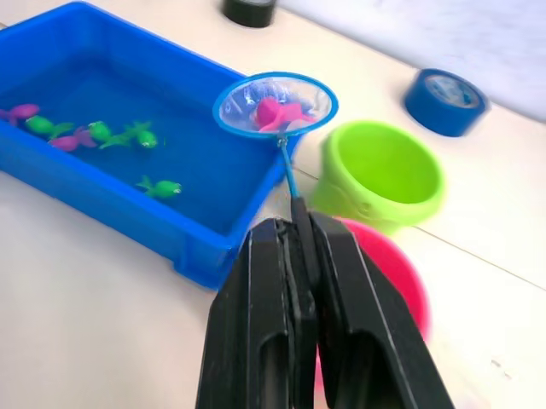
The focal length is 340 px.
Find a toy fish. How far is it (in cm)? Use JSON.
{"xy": [23, 111], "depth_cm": 30.7}
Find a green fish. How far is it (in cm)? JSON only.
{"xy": [165, 189], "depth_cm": 30.7}
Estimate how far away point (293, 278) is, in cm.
6.8
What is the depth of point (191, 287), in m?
0.28
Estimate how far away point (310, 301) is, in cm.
6.4
